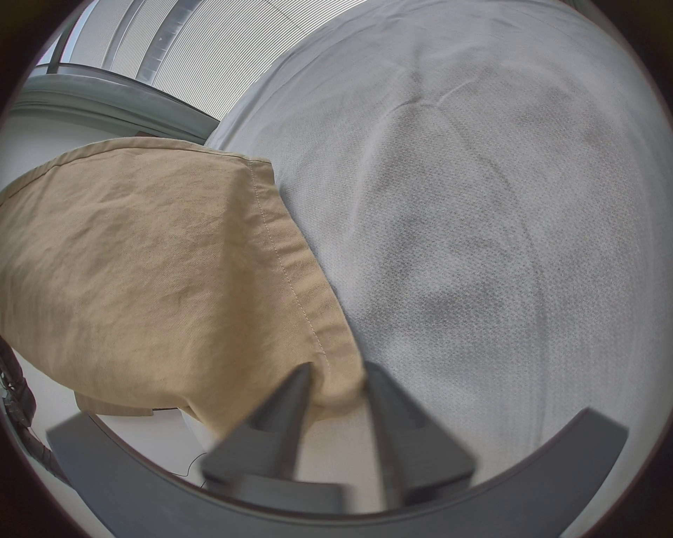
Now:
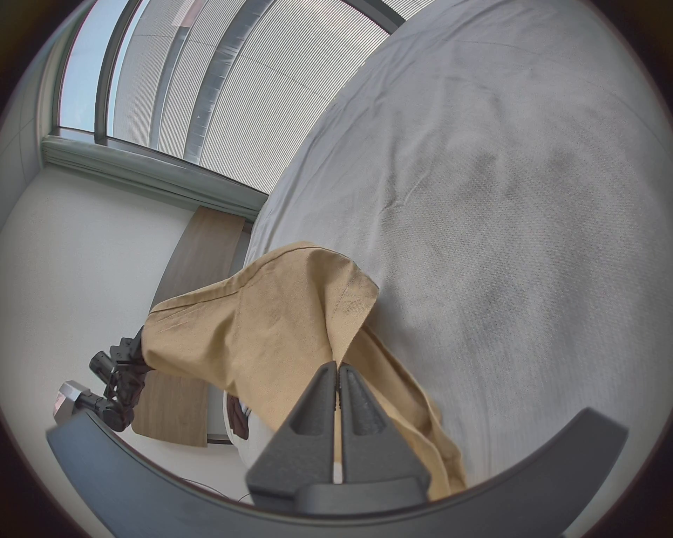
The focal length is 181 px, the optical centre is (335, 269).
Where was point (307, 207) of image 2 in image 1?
[267, 119]
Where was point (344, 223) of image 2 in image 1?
[324, 128]
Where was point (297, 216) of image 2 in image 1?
[251, 132]
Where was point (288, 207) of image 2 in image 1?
[242, 126]
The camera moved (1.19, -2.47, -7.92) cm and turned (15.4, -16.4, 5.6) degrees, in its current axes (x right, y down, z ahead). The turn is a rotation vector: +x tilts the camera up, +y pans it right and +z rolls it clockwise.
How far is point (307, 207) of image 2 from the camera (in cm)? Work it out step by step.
Same point in image 1: (267, 119)
Lens distortion: too large to triangulate
Estimated depth ≈ 40.6 cm
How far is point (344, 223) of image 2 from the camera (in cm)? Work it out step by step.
Same point in image 1: (324, 128)
Lens distortion: too large to triangulate
Estimated depth ≈ 25.1 cm
